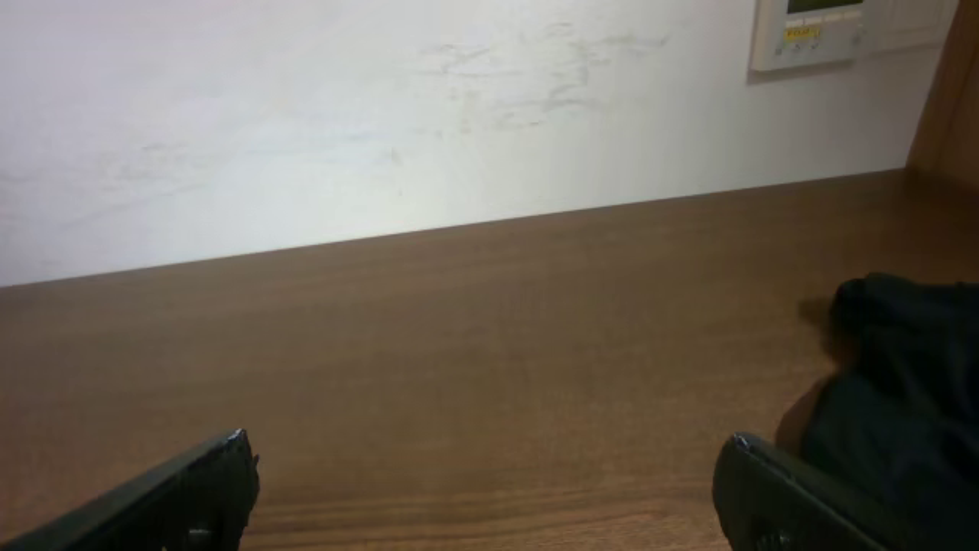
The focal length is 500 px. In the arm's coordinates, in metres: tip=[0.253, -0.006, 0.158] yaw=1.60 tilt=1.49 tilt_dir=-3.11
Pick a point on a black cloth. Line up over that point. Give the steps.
Black cloth: at (892, 433)
Spot straight below the gripper: below the image
Offset right in the image ≈ 0.207 m
Offset up in the image ≈ 0.129 m
Image right, in the arm's axes = (cos(yaw), sin(yaw)) = (cos(1.60), sin(1.60)) = (-0.029, 1.000)
Image up, in the arm's axes = (-sin(yaw), cos(yaw)) = (-1.000, -0.029)
Move = offset right × image right + offset up × image up = 0.207 × (-0.029, 1.000) + 0.129 × (-1.000, -0.029) = (-0.135, 0.203) m
New position = tip + move = (0.253, -0.006) + (-0.135, 0.203) = (0.118, 0.197) m
Length of the move = √((-0.135)² + 0.203²) = 0.244 m
Lined up before moving (within 0.02 m)? 0.244 ≥ 0.02, so no
